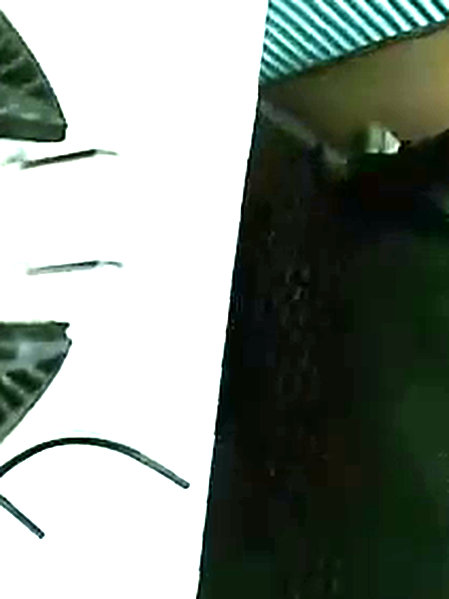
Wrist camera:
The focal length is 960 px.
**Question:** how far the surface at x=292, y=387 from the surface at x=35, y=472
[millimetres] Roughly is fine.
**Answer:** Close to 348 mm.

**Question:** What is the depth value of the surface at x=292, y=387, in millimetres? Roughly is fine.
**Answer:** About 689 mm from the camera.

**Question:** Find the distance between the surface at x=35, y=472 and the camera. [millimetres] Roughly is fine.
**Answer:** About 362 mm from the camera.

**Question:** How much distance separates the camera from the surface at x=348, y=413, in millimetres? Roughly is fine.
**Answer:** Roughly 641 mm.

